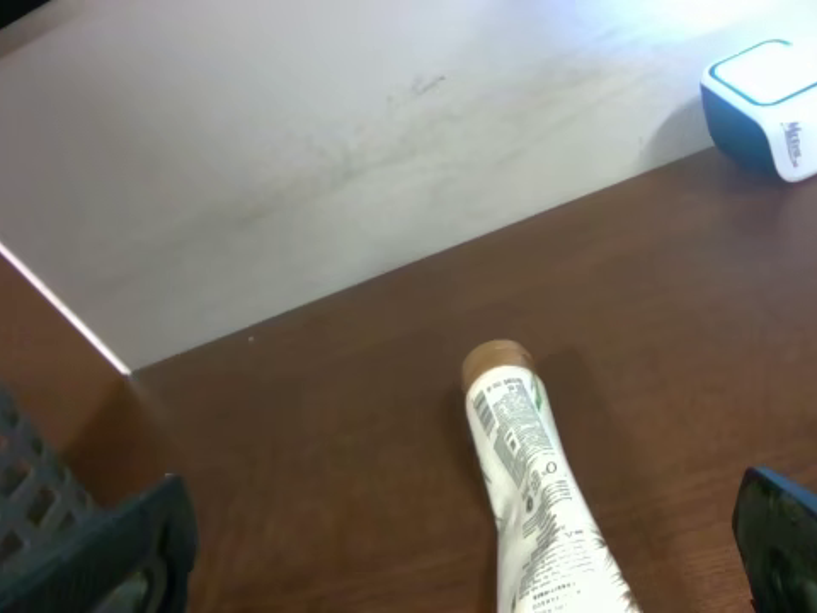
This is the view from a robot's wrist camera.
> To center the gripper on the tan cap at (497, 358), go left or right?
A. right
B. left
A.
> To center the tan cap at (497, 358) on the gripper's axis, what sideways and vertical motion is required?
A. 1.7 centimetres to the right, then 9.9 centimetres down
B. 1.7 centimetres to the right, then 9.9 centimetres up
A.
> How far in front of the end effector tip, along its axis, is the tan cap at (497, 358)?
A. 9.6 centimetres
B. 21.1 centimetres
B.
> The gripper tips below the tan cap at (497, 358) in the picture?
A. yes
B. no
A.
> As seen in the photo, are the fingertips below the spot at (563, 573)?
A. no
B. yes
A.
